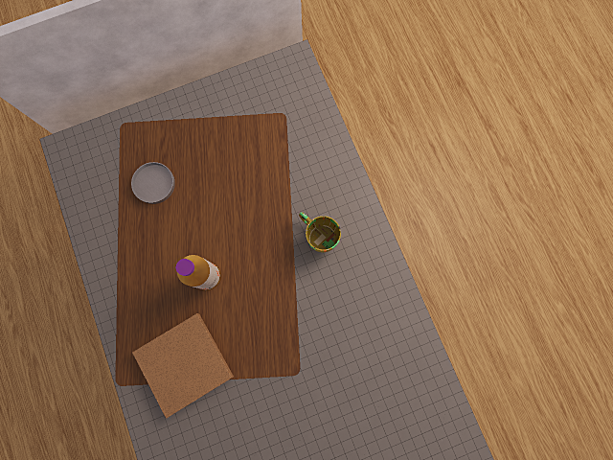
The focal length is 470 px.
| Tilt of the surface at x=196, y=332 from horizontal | 0° |
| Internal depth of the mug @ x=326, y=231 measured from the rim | 6.7 cm |
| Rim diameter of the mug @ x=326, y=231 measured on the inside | 6.8 cm |
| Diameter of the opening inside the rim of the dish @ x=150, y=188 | 9.0 cm |
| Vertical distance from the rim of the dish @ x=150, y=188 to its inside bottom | 1.2 cm |
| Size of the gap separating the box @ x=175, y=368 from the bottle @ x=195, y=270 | 5.1 cm |
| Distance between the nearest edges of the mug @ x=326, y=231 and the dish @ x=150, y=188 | 29.0 cm |
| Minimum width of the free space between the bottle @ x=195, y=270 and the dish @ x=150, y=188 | 16.8 cm |
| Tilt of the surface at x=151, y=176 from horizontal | 0° |
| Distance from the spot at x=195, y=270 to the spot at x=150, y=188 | 29.5 cm |
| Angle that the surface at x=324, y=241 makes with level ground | 0° |
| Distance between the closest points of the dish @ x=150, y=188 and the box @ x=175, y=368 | 26.2 cm |
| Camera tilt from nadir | 11° |
